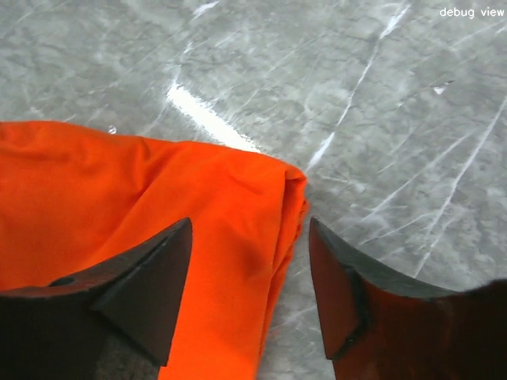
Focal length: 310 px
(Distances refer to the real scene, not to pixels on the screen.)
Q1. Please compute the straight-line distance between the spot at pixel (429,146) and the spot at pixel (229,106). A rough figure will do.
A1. 0.15 meters

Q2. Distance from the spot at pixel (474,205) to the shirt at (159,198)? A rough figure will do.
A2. 0.23 meters

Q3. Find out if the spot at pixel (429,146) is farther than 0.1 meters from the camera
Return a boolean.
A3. True

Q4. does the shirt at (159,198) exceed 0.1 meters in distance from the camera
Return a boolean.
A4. True

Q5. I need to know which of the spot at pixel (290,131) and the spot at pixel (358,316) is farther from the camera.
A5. The spot at pixel (290,131)

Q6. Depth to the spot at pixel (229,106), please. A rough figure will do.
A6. 0.24 meters

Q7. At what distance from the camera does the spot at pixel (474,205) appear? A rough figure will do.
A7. 0.23 meters

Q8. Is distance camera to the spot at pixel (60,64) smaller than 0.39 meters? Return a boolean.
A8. True

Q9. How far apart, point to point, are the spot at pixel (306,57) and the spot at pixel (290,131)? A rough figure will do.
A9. 0.06 meters

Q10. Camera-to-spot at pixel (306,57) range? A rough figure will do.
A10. 0.24 meters

